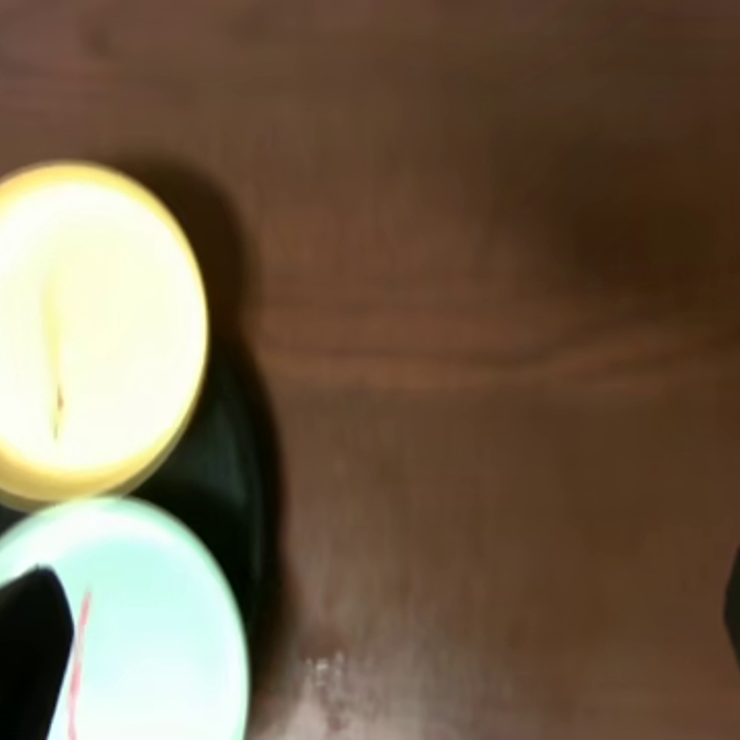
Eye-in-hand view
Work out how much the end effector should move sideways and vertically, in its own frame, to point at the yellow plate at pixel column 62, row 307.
The sideways and vertical offset from the gripper's axis to the yellow plate at pixel column 62, row 307 is 184 mm left and 57 mm down.
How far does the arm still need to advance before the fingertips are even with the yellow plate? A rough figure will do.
The along-axis distance from the fingertips to the yellow plate works out to 290 mm.
